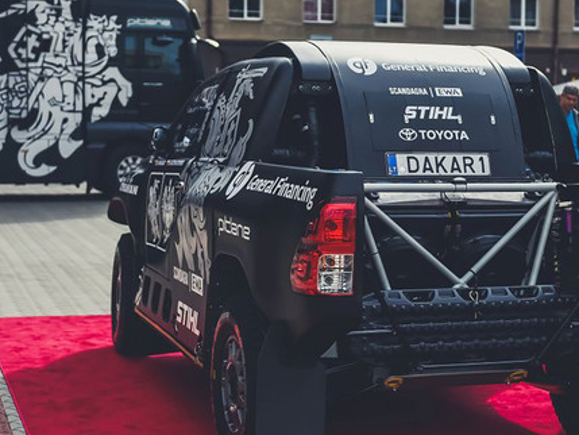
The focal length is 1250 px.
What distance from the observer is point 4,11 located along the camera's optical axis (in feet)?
70.6

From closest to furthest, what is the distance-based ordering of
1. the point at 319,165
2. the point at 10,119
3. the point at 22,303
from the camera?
1. the point at 319,165
2. the point at 22,303
3. the point at 10,119

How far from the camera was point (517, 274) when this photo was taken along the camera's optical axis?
6.10 meters

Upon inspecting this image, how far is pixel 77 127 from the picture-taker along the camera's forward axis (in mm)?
22010

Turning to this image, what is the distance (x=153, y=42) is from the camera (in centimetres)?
2237

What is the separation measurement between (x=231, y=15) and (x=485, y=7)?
9.83 m

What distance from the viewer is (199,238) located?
661 cm

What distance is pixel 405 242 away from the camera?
577cm

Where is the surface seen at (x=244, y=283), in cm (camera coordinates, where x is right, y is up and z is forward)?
(-21, -31, 593)

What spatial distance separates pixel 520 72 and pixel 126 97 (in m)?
16.2

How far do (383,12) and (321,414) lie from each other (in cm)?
4224

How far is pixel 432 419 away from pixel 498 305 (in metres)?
1.59

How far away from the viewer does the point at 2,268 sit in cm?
1396

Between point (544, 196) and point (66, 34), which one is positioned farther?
point (66, 34)

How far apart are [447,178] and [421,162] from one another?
0.50ft

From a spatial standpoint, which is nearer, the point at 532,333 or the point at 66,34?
the point at 532,333

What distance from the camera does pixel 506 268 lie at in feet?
19.9

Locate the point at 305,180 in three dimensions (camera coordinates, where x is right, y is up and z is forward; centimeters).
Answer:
(7, 15, 523)

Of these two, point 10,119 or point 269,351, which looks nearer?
point 269,351

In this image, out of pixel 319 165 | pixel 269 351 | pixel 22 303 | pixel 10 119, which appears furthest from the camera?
pixel 10 119

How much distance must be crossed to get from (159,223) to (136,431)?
1502mm

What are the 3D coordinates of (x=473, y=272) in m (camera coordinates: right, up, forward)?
(0.85, -0.25, 5.76)

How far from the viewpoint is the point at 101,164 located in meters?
22.2
